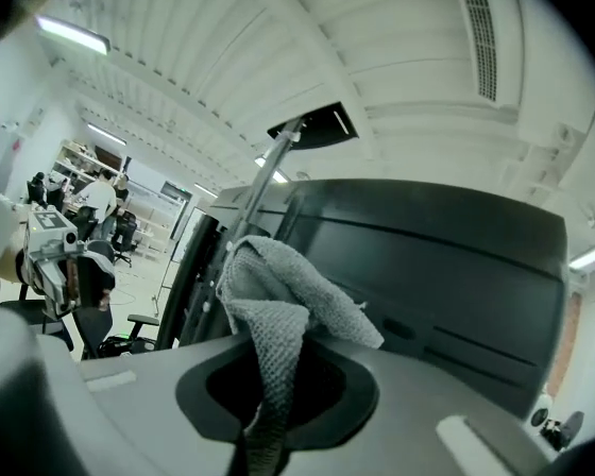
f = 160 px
Which of the surface at (x=284, y=231) and the surface at (x=366, y=289) is at the front, depth-wise?

The surface at (x=366, y=289).

The surface at (x=336, y=253) — depth? I need it in millimeters.

263 mm.

Is the surface at (x=139, y=261) nearer the camera than the surface at (x=302, y=185), or is it the reverse?

The surface at (x=302, y=185).

The surface at (x=374, y=196) and the surface at (x=334, y=342): which is further from the camera?

The surface at (x=374, y=196).

How distant is the surface at (x=302, y=185) from the surface at (x=374, y=196)? I need it in millimeters.

206 mm.

Please give distance of the surface at (x=366, y=289) from the surface at (x=284, y=231). I need it in millimeters.

187 mm.

